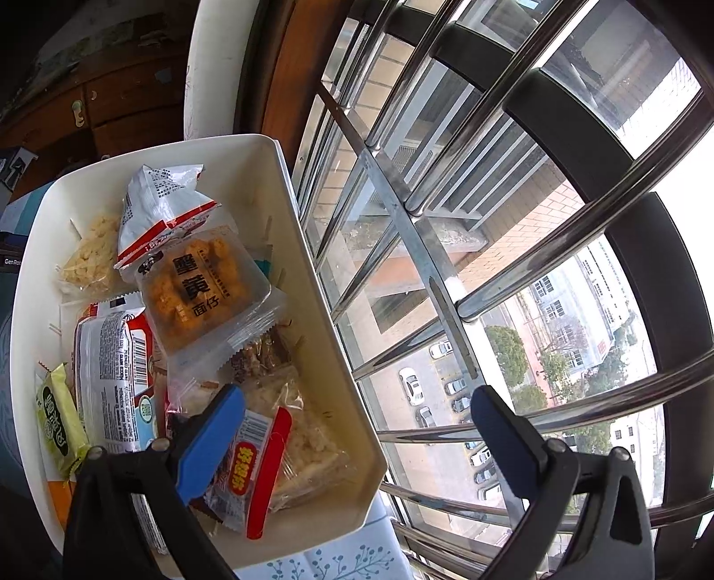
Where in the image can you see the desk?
(330, 565)

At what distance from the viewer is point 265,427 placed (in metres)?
0.14

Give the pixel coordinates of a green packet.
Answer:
[58, 415]

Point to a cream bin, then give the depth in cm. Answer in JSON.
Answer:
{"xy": [307, 270], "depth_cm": 17.7}

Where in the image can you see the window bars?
(491, 188)

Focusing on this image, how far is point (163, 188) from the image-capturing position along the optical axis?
0.16 m

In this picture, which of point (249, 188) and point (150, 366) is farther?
point (249, 188)

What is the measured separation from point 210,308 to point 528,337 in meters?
0.24

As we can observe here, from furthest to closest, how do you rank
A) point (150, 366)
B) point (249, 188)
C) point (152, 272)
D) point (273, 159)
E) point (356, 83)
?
point (356, 83) > point (249, 188) > point (273, 159) > point (152, 272) > point (150, 366)

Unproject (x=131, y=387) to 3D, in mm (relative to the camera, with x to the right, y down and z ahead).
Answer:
(-128, 45, 110)

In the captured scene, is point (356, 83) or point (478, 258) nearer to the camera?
point (478, 258)

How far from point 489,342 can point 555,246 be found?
114mm

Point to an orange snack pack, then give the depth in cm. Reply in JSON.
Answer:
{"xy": [201, 290], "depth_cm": 16.4}

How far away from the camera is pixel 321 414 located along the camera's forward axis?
0.16 metres

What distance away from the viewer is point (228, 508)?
11.7 centimetres

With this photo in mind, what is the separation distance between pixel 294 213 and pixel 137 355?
0.14 metres

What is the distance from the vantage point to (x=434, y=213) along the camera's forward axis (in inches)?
10.09

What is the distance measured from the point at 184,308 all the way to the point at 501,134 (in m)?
0.28

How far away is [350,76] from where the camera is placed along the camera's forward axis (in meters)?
0.29

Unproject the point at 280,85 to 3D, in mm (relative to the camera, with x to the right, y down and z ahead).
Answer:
(-143, -411, 365)

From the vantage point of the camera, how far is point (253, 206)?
27.2 cm

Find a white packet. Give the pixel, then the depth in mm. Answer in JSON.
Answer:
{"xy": [161, 200], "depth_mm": 156}

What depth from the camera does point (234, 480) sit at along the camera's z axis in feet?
0.40
